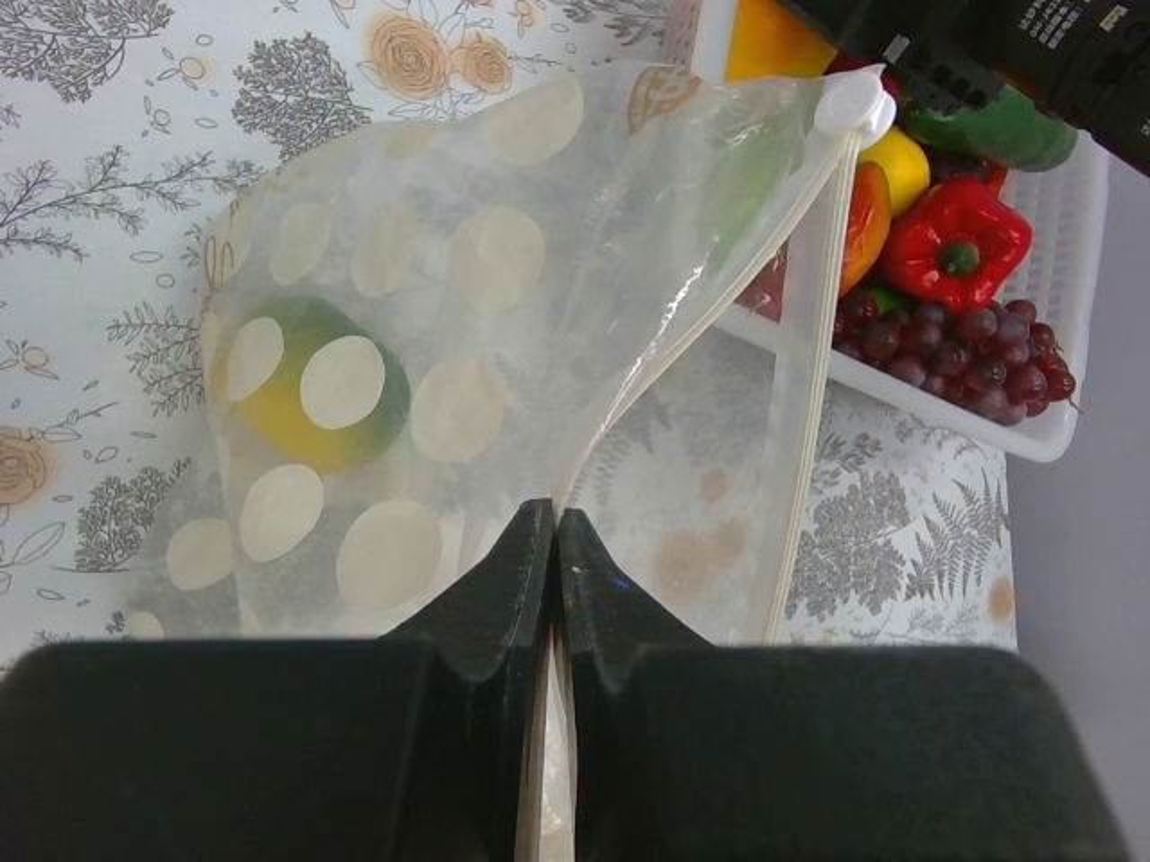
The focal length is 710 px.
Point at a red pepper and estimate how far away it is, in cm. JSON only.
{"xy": [960, 243], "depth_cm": 39.8}
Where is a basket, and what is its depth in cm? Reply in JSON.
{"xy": [1061, 202], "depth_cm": 48.6}
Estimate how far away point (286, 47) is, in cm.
31.2
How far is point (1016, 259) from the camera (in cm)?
40.2
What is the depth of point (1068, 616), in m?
0.625
